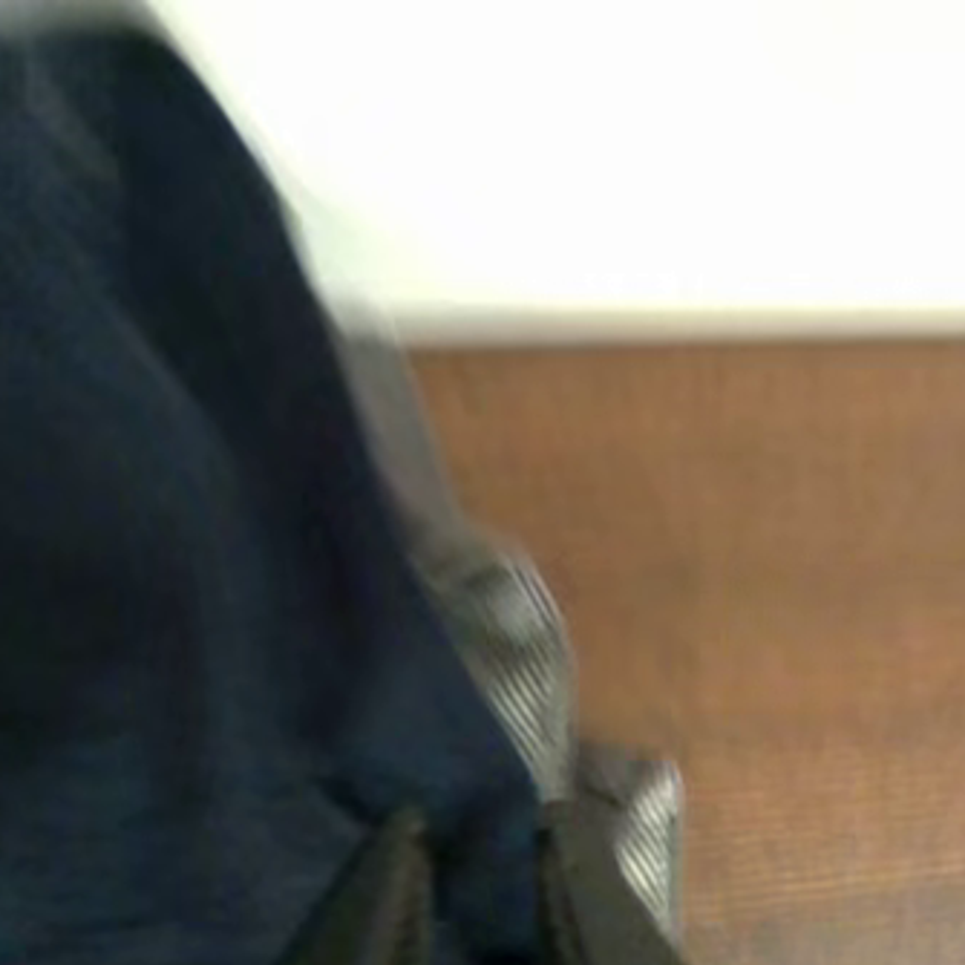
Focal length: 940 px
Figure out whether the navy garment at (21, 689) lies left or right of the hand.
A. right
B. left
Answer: B
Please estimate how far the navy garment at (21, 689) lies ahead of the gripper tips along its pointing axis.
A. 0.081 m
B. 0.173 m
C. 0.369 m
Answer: A
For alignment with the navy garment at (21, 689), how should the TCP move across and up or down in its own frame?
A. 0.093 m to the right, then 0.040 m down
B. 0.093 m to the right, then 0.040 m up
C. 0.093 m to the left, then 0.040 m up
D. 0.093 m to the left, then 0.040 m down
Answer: D
